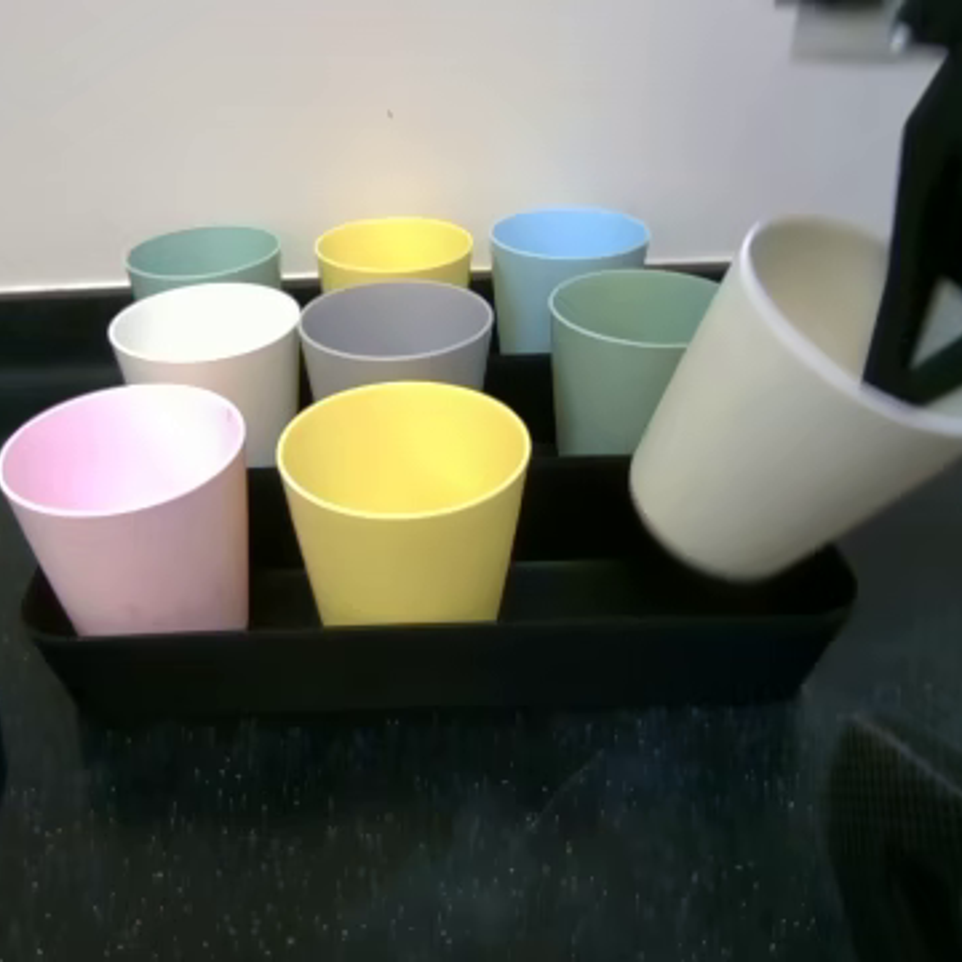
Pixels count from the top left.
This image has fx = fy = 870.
Operator: If the white cup seen at [781, 450] were pulled directly toward the pink cup seen at [124, 463], would it move to the right or left in the image?
Robot: Left
Operator: Of the two ends of the x-interval covering the pink cup seen at [124, 463] and the yellow cup seen at [402, 458], which, right or left, is set by the yellow cup seen at [402, 458]?
Robot: Right
Operator: If I add a logo on one half, which half makes it overlap the white cup seen at [781, 450], left or right?
Robot: Right
